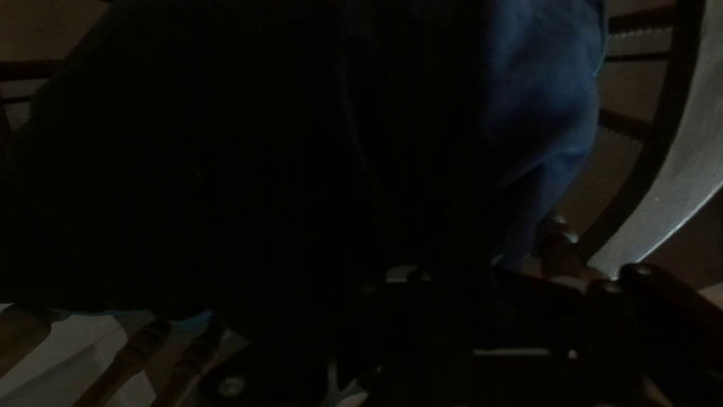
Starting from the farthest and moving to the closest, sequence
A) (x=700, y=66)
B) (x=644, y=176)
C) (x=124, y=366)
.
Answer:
(x=124, y=366), (x=644, y=176), (x=700, y=66)

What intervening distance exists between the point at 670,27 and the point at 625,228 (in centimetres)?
11.4

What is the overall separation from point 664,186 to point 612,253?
0.05 metres

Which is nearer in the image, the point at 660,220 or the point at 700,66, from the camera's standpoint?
the point at 700,66

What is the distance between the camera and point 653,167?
23.8 centimetres

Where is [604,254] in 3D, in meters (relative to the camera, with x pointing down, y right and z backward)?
(0.030, 0.147, -0.253)

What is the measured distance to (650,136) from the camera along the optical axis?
0.24 metres

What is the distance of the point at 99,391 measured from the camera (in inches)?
10.52

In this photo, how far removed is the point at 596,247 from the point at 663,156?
2.46 inches

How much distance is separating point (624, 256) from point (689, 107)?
91mm

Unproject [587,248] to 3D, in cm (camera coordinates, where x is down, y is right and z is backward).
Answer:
(2.6, 13.9, -25.9)

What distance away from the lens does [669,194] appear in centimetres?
23.8

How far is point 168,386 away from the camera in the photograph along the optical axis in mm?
271

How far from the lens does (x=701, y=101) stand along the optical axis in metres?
0.22

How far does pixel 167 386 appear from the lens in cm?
27.1

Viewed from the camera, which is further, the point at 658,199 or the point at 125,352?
the point at 125,352

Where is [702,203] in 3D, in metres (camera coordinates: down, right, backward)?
(-0.001, 0.195, -0.239)

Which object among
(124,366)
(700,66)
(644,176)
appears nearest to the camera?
(700,66)

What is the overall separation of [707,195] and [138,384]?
38.5cm

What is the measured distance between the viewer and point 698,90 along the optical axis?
0.22m

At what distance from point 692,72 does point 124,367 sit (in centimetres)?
38.4

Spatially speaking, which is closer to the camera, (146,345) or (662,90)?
(662,90)

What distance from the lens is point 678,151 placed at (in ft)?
0.75
